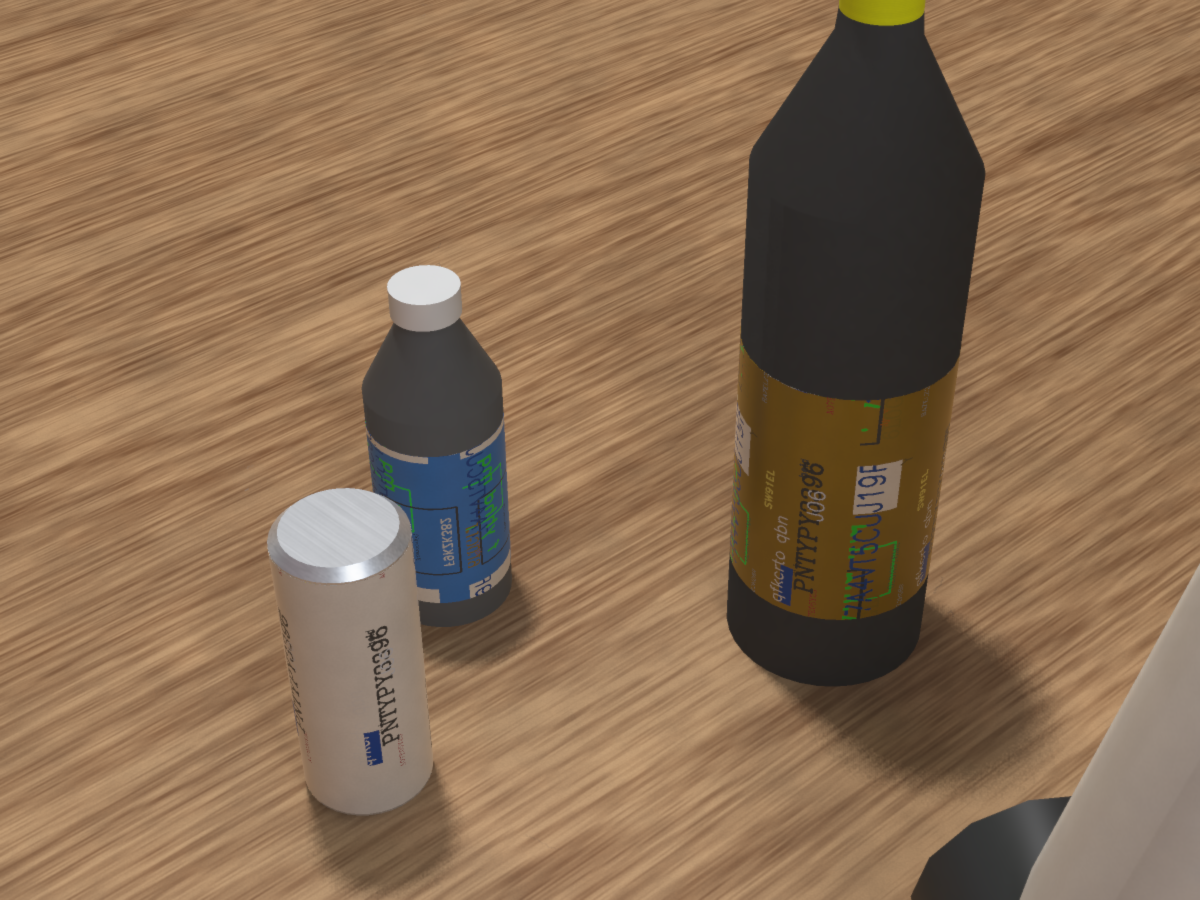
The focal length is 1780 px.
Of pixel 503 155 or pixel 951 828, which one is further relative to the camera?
pixel 503 155

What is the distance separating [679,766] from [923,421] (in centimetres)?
17.6

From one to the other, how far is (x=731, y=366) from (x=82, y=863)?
43.4cm

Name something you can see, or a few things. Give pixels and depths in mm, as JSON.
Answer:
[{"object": "can", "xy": [353, 648], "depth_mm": 660}]

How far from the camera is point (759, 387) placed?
704 millimetres

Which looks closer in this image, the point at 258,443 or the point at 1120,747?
the point at 1120,747

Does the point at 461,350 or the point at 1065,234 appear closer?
the point at 461,350

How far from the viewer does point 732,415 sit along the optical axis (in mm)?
932

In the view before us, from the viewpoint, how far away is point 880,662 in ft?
2.54

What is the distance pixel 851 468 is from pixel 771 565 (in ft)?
0.22

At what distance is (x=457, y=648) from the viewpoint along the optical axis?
79.8 centimetres

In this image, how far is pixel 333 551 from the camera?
2.122ft

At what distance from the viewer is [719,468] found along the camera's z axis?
0.90 metres

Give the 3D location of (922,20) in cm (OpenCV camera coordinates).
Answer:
(11.3, -15.1, 62.6)

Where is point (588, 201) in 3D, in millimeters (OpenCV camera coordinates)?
(-7, -154, 1107)

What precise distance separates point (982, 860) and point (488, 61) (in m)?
0.90

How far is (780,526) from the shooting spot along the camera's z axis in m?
0.73

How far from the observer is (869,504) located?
28.12 inches
